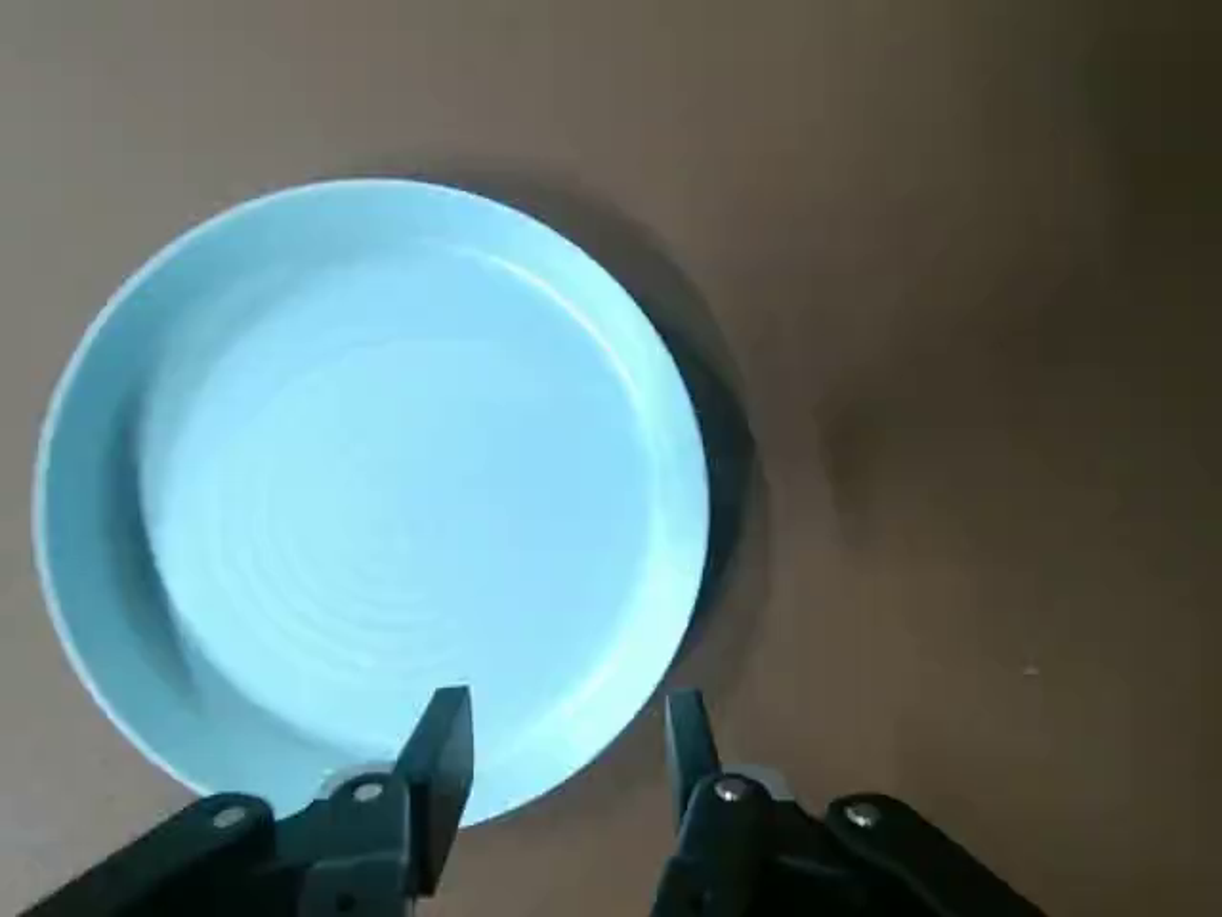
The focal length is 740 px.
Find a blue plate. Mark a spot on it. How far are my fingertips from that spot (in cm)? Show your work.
Where the fingertips would meet: at (572, 720), depth ≈ 15.6 cm
Blue plate: at (373, 497), depth ≈ 22.4 cm
Forward = object depth − fingertip depth = 22.4 − 15.6 = 6.8 cm
Right of the fingertips ≈ -6.4 cm
Down from the fingertips ≈ -4.4 cm
Total distance = √(forward² + right² + down²) = √(6.8² + (-6.4)² + (-4.4)²) = 10.3 cm
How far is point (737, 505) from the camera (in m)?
0.233
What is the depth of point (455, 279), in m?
0.225
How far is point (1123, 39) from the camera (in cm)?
24.2
